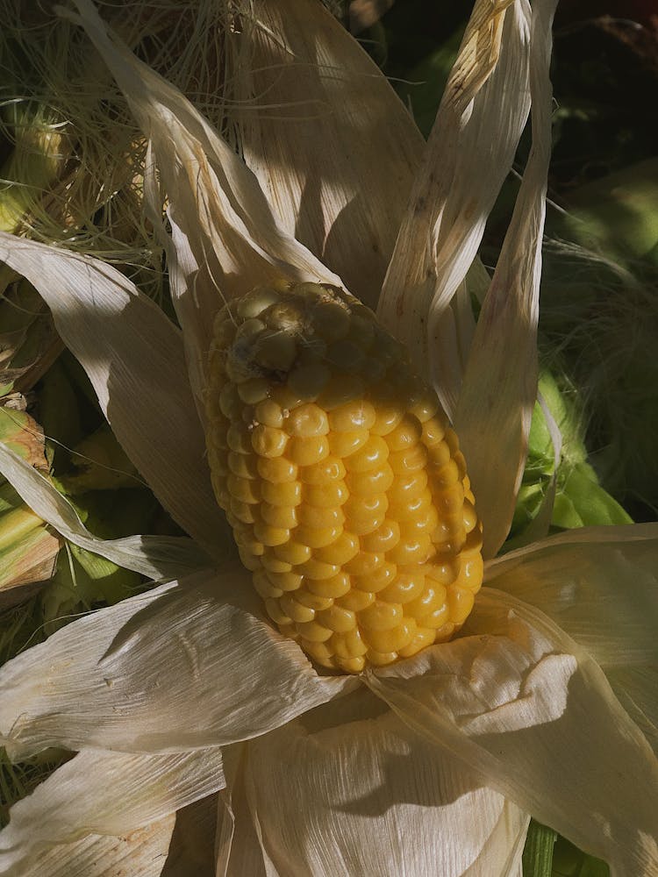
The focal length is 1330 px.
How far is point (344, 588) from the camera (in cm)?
30.3
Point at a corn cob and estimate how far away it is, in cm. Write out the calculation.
Position in the image: (339, 479)
Opposite edges: (266, 289), (405, 655)
Span in the image = sqrt((405 - 266)^2 + (655 - 289)^2) = 392 px
Real span ≈ 8.8 cm
Depth = focal length * real span / span in the image = 1330 * 8.8 / 392 = 29.9 cm
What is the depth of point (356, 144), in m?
0.34
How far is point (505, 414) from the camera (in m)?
0.32
